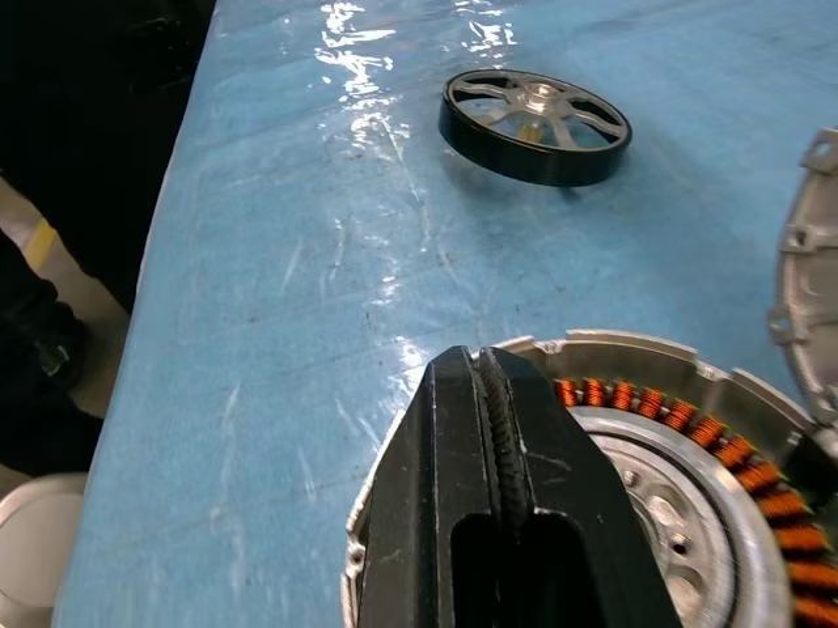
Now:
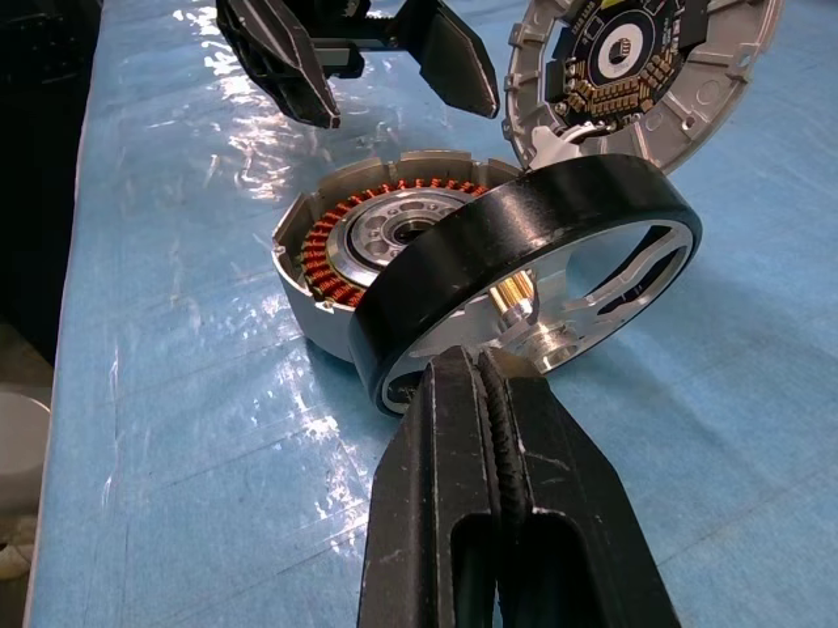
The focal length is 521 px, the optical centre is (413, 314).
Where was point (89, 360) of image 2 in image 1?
[104, 595]
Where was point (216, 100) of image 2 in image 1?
[314, 143]
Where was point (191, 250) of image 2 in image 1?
[257, 402]
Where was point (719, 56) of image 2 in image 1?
out of view
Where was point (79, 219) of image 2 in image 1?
[138, 321]
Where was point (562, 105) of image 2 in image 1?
out of view
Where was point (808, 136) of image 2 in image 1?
out of view
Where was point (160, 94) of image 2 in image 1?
[253, 132]
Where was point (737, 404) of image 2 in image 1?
out of view
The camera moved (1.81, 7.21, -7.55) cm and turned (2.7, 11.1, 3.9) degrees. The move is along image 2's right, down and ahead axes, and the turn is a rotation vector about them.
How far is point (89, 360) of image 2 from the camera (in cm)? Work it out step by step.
Same point in image 1: (104, 595)
Lens distortion: small
With the camera's turn undone = (104, 595) rotated by (-2.7, -11.1, -3.9) degrees = (-39, 702)
Disparity in y = 702 - 360 = 342 px
Pixels from centre = 702 - 314 = 388 px
Depth = (focal length * move down - pixels from centre * move ahead) / disparity = (521 * 7.21 - 388 * (-7.55)) / 342 = (3756.41 - (-2929.4)) / 342 = 6685.81 / 342 = 19.5 cm
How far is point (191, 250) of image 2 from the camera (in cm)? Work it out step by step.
Same point in image 1: (257, 402)
Lens distortion: small
With the camera's turn undone = (257, 402) rotated by (-2.7, -11.1, -3.9) degrees = (145, 451)
Disparity in y = 451 - 250 = 201 px
Pixels from centre = 451 - 314 = 137 px
Depth = (focal length * move down - pixels from centre * move ahead) / disparity = (521 * 7.21 - 137 * (-7.55)) / 201 = (3756.41 - (-1034.35)) / 201 = 4790.76 / 201 = 23.8 cm
